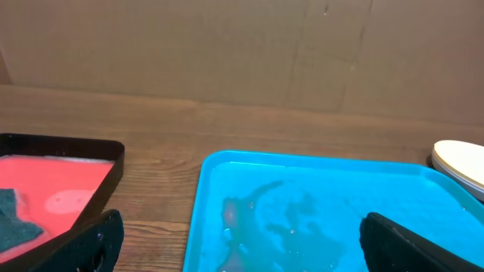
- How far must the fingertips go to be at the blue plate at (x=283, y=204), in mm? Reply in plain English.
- 250 millimeters from the fingertips.
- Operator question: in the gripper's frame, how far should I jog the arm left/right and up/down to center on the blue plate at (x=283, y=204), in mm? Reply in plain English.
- It's 55 millimeters to the right and 157 millimeters down.
